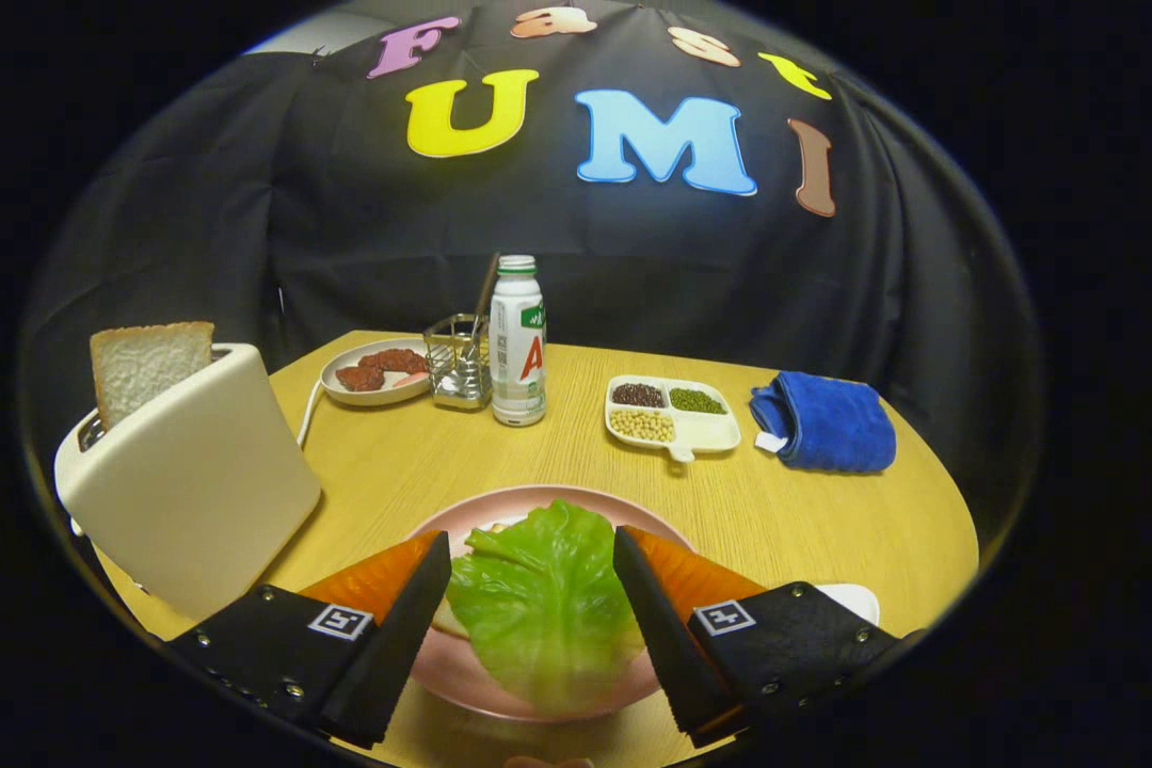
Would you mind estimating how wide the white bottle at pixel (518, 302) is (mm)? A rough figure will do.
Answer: 52 mm.
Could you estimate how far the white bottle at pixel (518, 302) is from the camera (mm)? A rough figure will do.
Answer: 306 mm.
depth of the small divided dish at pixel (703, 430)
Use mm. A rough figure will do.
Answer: 349 mm.
